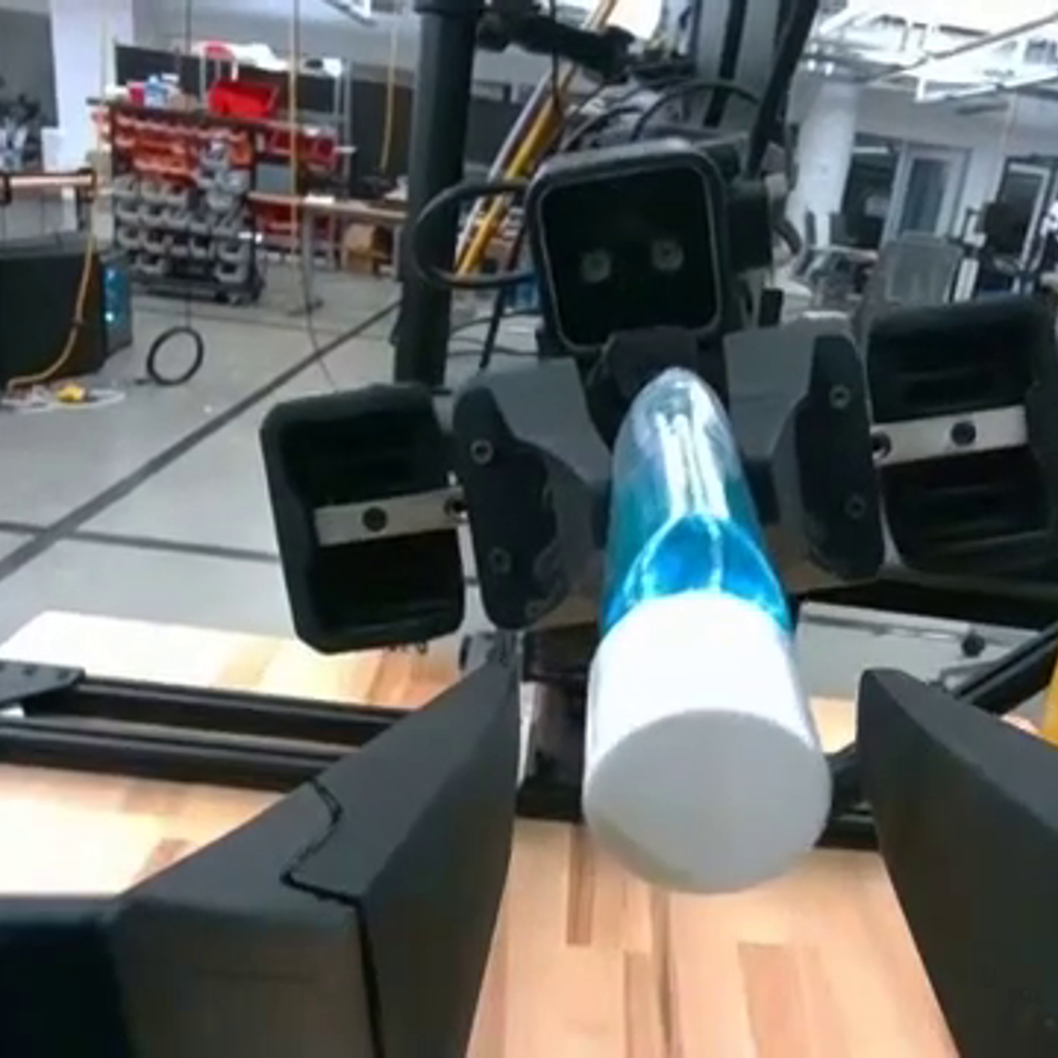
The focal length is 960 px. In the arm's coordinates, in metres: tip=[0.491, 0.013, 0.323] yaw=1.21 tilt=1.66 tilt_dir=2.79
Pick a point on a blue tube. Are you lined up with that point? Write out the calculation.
Blue tube: pixel (686, 518)
Where the gripper would land, going straight down: (693, 703)
Error right in the picture: about -0.003 m
Error up in the picture: about 0.010 m
Picture right, in the arm's axes = (cos(yaw), sin(yaw)) = (cos(1.21), sin(1.21)) = (0.353, 0.936)
Picture up, in the arm's axes = (-sin(yaw), cos(yaw)) = (-0.936, 0.353)
Move = error right * picture right + error up * picture up = -0.003 * (0.353, 0.936) + 0.010 * (-0.936, 0.353) = (-0.010, 0.001) m
Target = tip + move = (0.491, 0.013) + (-0.010, 0.001) = (0.481, 0.014) m
Distance to move = sqrt((-0.010)^2 + 0.001^2) = 0.010 m
Lined up (within 0.02 m)? 0.010 < 0.02, so yes
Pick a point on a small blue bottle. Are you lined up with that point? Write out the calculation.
Small blue bottle: pixel (703, 762)
Where the gripper would land, going straight down: (693, 703)
Error right in the picture: about -0.001 m
Error up in the picture: about -0.023 m
Picture right, in the arm's axes = (cos(yaw), sin(yaw)) = (cos(1.21), sin(1.21)) = (0.353, 0.936)
Picture up, in the arm's axes = (-sin(yaw), cos(yaw)) = (-0.936, 0.353)
Move = error right * picture right + error up * picture up = -0.001 * (0.353, 0.936) + (-0.023) * (-0.936, 0.353) = (0.021, -0.009) m
Target = tip + move = (0.491, 0.013) + (0.021, -0.009) = (0.512, 0.004) m
Distance to move = sqrt(0.021^2 + (-0.009)^2) = 0.023 m
Lined up (within 0.02 m)? 0.023 >= 0.02, so no
